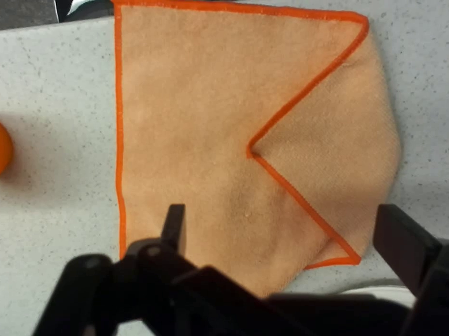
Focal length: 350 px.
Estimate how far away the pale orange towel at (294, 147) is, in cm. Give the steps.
Actual span ≈ 20.0 cm
Edge pixels: (117, 147), (398, 147)
Apparent span = 398 - 117 = 281 px
Depth = focal length · actual span / apparent span = 350 · 20.0 / 281 = 24.9 cm
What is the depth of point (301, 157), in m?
0.247
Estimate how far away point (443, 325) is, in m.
0.076
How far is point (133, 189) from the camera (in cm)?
27.9
